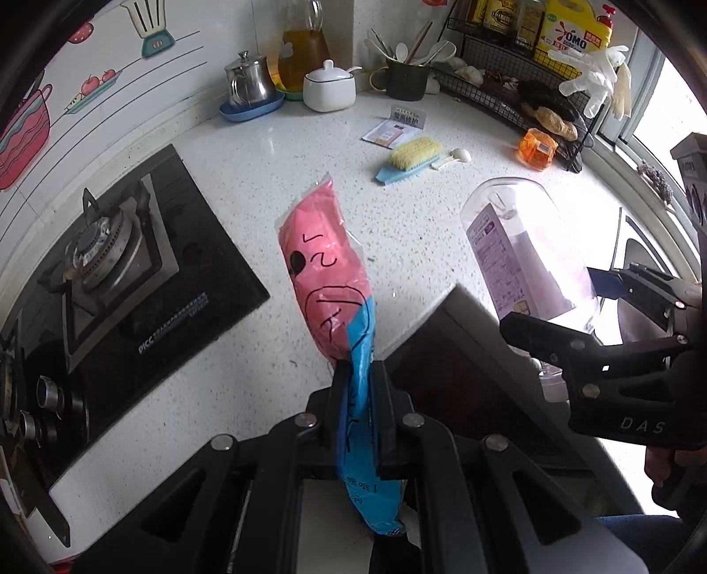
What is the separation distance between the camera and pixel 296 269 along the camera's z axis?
0.420 ft

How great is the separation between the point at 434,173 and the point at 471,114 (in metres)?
0.284

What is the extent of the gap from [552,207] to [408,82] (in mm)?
436

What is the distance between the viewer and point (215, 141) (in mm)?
356

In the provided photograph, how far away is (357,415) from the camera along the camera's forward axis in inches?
3.86

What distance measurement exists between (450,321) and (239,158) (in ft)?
1.168

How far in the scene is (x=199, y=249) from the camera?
24.1 centimetres

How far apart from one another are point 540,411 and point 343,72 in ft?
1.855

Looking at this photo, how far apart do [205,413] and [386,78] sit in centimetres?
60.6

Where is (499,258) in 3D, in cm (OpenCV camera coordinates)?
(8.6, -2.3, 14.7)

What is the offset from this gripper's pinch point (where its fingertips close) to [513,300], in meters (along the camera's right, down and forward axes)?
(0.092, -0.032, 0.011)

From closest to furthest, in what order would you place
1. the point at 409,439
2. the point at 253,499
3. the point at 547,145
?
the point at 253,499 < the point at 409,439 < the point at 547,145

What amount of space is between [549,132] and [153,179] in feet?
2.296

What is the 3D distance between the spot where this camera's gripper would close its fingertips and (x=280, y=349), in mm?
98

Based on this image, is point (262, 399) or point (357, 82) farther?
point (357, 82)

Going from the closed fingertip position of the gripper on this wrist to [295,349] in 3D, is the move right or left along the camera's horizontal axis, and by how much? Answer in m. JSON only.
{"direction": "left", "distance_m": 0.049}

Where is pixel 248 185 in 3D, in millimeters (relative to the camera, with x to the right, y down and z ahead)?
(-136, -138, 297)

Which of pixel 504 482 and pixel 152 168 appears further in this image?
pixel 152 168

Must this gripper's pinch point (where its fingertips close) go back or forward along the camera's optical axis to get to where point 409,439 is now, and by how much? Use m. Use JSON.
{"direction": "back", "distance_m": 0.061}

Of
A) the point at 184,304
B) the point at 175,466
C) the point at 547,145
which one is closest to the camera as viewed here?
the point at 175,466

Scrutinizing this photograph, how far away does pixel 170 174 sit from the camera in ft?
1.007

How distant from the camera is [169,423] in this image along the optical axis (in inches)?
6.73

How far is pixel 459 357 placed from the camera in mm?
302

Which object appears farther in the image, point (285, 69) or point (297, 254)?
point (285, 69)

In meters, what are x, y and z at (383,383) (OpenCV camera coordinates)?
(0.010, 0.032, 0.096)

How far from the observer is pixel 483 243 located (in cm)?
15.7

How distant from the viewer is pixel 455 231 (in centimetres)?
26.9
